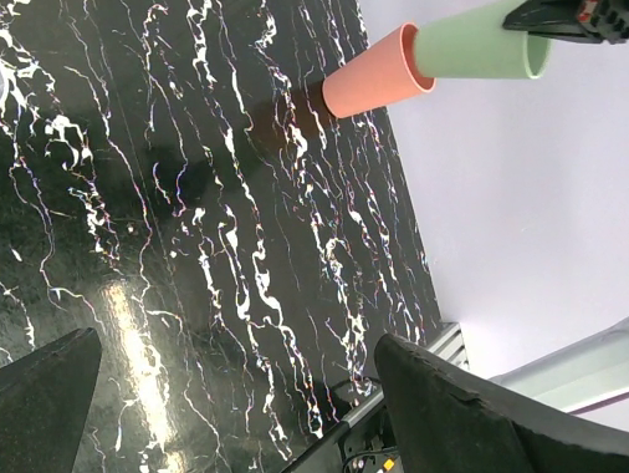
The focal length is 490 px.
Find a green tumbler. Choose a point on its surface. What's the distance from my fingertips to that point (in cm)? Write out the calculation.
Where the fingertips would meet: at (238, 344), depth ≈ 14.9 cm
Green tumbler: at (468, 45), depth ≈ 52.2 cm
Forward = object depth − fingertip depth = 52.2 − 14.9 = 37.3 cm
Right of the fingertips ≈ 24.5 cm
Down from the fingertips ≈ -27.5 cm
Distance = √(forward² + right² + down²) = √(37.3² + 24.5² + (-27.5)²) = 52.4 cm
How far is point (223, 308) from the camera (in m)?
0.49
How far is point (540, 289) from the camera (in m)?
0.77
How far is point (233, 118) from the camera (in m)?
0.54
